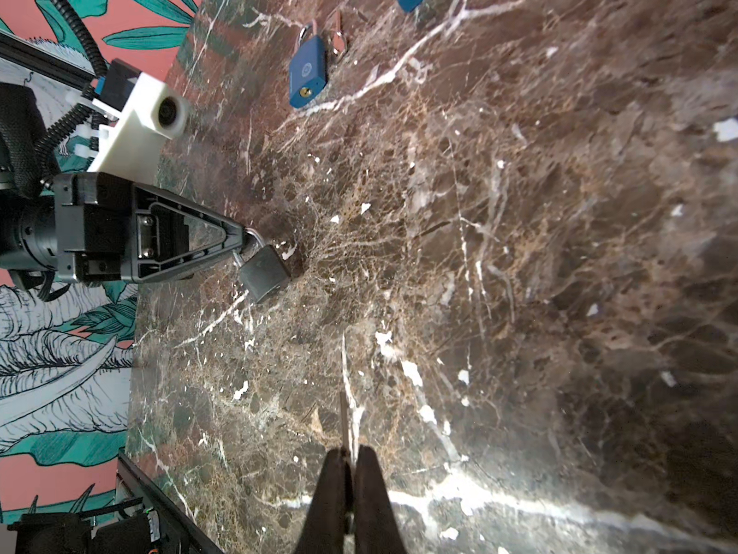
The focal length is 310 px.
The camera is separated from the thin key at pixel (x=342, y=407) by 195 millimetres.
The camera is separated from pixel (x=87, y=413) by 562 millimetres.
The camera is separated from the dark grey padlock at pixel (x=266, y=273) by 234 millimetres.
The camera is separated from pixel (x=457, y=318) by 153 millimetres.
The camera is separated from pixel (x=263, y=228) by 289 millimetres.
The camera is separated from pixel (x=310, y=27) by 270 millimetres.
